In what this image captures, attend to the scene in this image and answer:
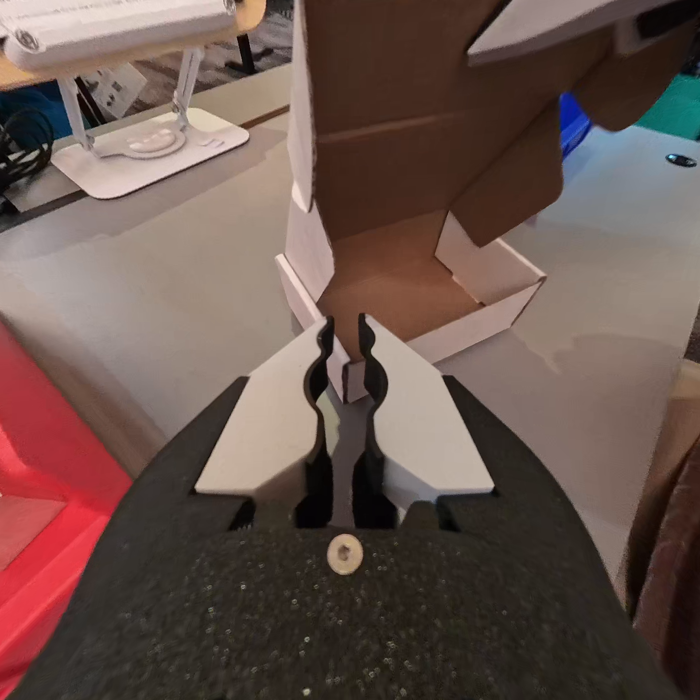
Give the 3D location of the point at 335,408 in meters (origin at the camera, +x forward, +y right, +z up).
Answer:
(0.208, -0.010, -0.041)

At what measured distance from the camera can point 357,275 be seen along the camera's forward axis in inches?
9.31

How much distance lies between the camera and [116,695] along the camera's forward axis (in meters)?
0.037

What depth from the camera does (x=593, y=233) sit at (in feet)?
1.019

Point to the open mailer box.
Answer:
[492, 299]

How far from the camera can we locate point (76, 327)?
24.6 centimetres

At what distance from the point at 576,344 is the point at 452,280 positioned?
110mm

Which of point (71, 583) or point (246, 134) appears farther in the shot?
point (246, 134)

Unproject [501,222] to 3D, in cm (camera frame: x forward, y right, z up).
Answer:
(19.3, 10.0, 8.4)

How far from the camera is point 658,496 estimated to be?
22.1 cm

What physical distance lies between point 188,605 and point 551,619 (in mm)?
54

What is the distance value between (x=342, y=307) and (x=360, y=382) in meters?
0.072

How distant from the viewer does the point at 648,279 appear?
274 mm

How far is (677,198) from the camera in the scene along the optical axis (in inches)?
13.55

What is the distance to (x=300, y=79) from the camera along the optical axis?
7.8cm

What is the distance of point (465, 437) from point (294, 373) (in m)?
0.055

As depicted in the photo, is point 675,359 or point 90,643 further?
point 675,359

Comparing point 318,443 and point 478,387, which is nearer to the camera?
point 318,443
